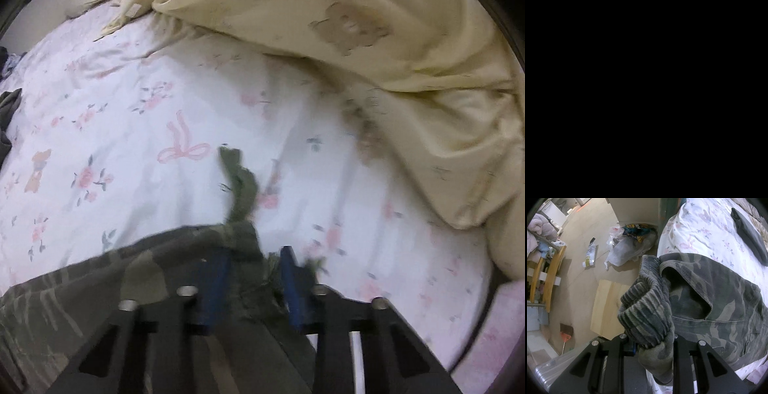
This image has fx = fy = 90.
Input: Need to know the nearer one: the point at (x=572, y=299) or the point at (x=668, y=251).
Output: The point at (x=668, y=251) is the nearer one.
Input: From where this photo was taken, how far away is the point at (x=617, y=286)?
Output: About 54.1 centimeters from the camera.
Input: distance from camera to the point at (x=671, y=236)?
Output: 20.8 centimeters.
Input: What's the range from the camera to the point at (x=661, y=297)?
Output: Maybe 7.8 centimeters.
